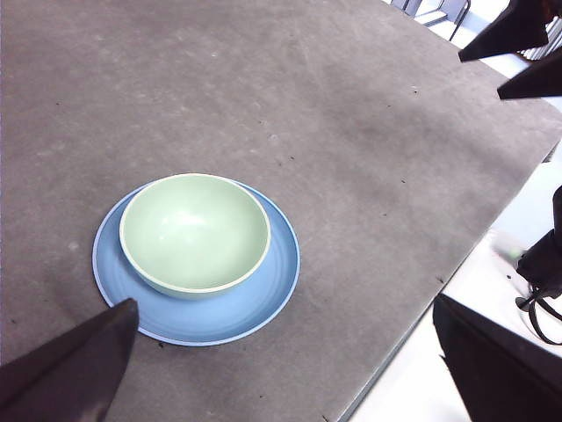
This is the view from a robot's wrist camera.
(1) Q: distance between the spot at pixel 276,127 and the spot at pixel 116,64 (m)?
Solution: About 0.256 meters
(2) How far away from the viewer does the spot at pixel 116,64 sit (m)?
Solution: About 0.597 meters
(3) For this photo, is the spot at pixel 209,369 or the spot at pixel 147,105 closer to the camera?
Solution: The spot at pixel 209,369
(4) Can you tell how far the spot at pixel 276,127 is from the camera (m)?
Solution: About 0.591 meters
